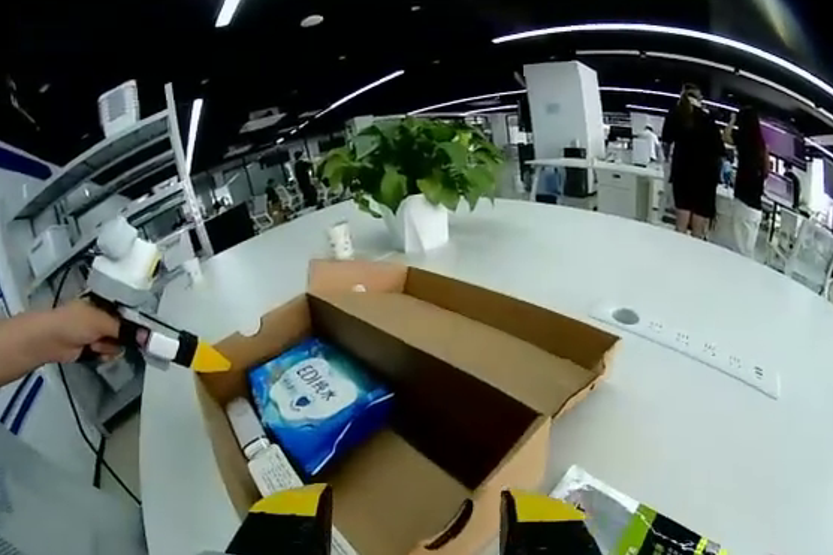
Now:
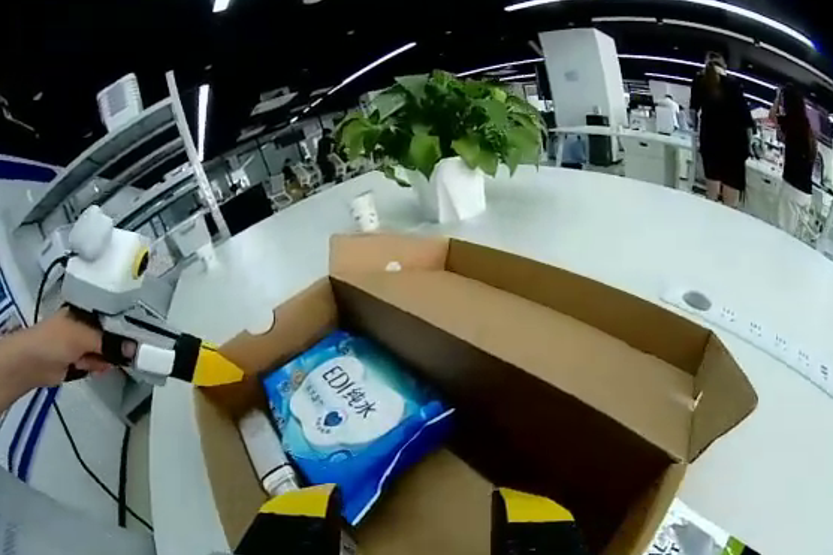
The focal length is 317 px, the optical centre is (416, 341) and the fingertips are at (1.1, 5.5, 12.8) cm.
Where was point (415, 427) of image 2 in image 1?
[363, 406]
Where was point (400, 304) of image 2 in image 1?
[363, 317]
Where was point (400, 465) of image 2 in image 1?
[350, 433]
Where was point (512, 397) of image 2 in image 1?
[444, 386]
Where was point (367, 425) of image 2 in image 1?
[328, 405]
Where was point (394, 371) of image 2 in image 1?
[353, 369]
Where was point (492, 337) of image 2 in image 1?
[434, 344]
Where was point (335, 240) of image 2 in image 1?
[314, 263]
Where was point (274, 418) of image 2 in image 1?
[256, 403]
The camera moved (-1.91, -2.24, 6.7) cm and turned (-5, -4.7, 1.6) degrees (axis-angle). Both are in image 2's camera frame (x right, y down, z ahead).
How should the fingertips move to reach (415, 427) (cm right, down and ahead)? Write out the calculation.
In image 1: (363, 406)
Lens distortion: small
Without the rotation = (363, 406) rotated by (5, 4.7, -1.6) degrees = (391, 378)
Parallax in y = 378 − 427 = -49 px
Pixels from centre = 378 − 341 = 37 px
Depth = (focal length × move down − pixels from centre × move ahead) / parallax = (317 × (-2.24) − 37 × 6.7) / (-49) = (-710.08 − 247.9) / (-49) = -957.98 / (-49) = 19.6 cm
Right of the camera ≈ 0.0 cm
Down from the camera ≈ 5.5 cm
From the fingertips = (right, down, depth) − fingertips = (0.0, 5.5, 19.6) − (1.1, 5.5, 12.8) = (-1.1, 0.0, 6.8) cm
Between the fingers? no
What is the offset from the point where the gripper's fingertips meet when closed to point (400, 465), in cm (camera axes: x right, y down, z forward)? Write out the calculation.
In image 1: (350, 433)
Lens distortion: small
Without the rotation = (350, 433) rotated by (5, 4.7, -1.6) degrees = (380, 404)
Parallax in y = 404 − 465 = -61 px
Pixels from centre = 404 − 341 = 63 px
Depth = (focal length × move down − pixels from centre × move ahead) / parallax = (317 × (-2.24) − 63 × 6.7) / (-61) = (-710.08 − 422.1) / (-61) = -1132.18 / (-61) = 18.6 cm
Right of the camera ≈ -1.0 cm
Down from the camera ≈ 7.7 cm
From the fingertips = (right, down, depth) − fingertips = (-1.0, 7.7, 18.6) − (1.1, 5.5, 12.8) = (-2.1, 2.2, 5.8) cm
Between the fingers? no
